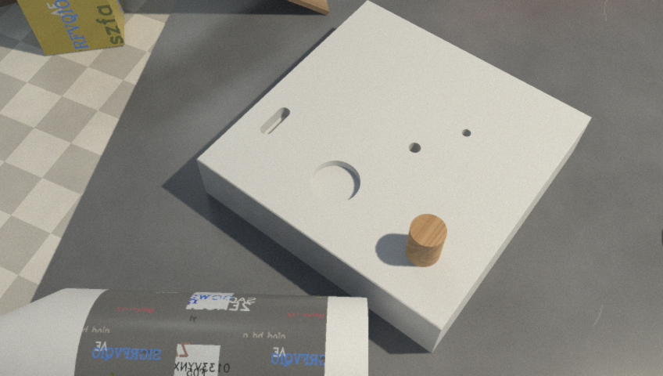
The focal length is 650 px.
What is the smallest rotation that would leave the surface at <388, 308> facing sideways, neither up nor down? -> Roughly 0 deg.
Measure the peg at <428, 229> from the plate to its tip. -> Roughly 0.019 m.
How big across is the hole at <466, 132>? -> Roughly 0.004 m.
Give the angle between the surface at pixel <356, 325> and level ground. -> Roughly 20 deg.
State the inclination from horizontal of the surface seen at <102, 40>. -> Roughly 90 deg.
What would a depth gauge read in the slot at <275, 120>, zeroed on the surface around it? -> Roughly 0.007 m.
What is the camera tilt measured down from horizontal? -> Roughly 58 deg.
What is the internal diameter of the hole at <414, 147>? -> Roughly 0.006 m.
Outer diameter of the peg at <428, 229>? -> Roughly 0.015 m.
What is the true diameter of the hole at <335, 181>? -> Roughly 0.023 m.
